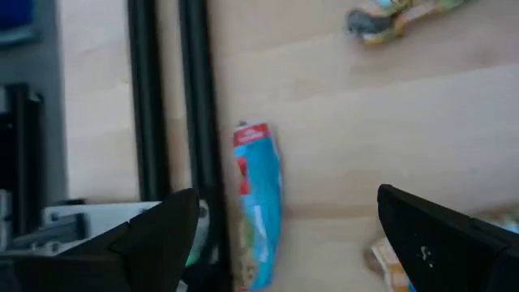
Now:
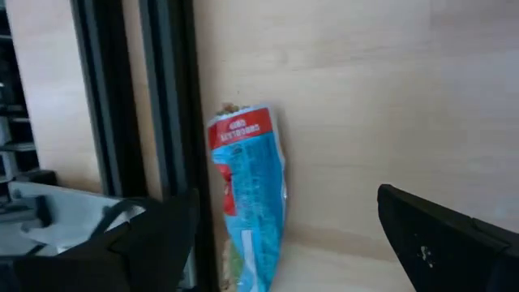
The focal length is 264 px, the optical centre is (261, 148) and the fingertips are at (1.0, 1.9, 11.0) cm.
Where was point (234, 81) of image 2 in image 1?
[242, 110]
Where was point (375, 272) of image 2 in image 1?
[354, 229]
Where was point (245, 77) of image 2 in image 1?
[249, 107]
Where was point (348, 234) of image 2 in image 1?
[331, 204]
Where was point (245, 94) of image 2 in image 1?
[250, 117]
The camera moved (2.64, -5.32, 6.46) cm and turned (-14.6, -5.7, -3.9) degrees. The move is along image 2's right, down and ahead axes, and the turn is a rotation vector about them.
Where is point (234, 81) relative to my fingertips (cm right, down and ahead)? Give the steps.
Same point in image 1: (242, 110)
Lens distortion: small
Corrected for the turn = (242, 110) rotated by (14.6, 5.7, 3.9) degrees = (273, 37)
Disparity in y = 37 − 81 = -44 px
Pixels from centre = 37 − 148 = -111 px
Depth = (focal length × move down − pixels from centre × move ahead) ÷ disparity = (264 × (-5.32) − (-111) × 6.46) ÷ (-44) = (-1404.48 − (-717.06)) ÷ (-44) = -687.42 ÷ (-44) = 15.6 cm
Right of the camera = (x − centre x) × depth ÷ focal length = (234 − 261) × 15.6 ÷ 264 = -1.6 cm
Down from the camera = (y − centre y) × depth ÷ focal length = (81 − 148) × 15.6 ÷ 264 = -4.0 cm
Offset = (right, down, depth) − fingertips = (-1.6, -4.0, 15.6) − (1.0, 1.9, 11.0) = (-2.6, -5.9, 4.6) cm
Between the fingers? no
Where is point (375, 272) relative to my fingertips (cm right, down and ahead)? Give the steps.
Same point in image 1: (354, 229)
Lens distortion: small
Corrected for the turn = (354, 229) rotated by (14.6, 5.7, 3.9) degrees = (376, 168)
Disparity in y = 168 − 272 = -104 px
Pixels from centre = 168 − 148 = 20 px
Depth = (focal length × move down − pixels from centre × move ahead) ÷ disparity = (264 × (-5.32) − 20 × 6.46) ÷ (-104) = (-1404.48 − 129.2) ÷ (-104) = -1533.68 ÷ (-104) = 14.7 cm
Right of the camera = (x − centre x) × depth ÷ focal length = (375 − 261) × 14.7 ÷ 264 = 6.3 cm
Down from the camera = (y − centre y) × depth ÷ focal length = (272 − 148) × 14.7 ÷ 264 = 6.9 cm
Offset = (right, down, depth) − fingertips = (6.3, 6.9, 14.7) − (1.0, 1.9, 11.0) = (5.3, 5.0, 3.7) cm
Between the fingers? no
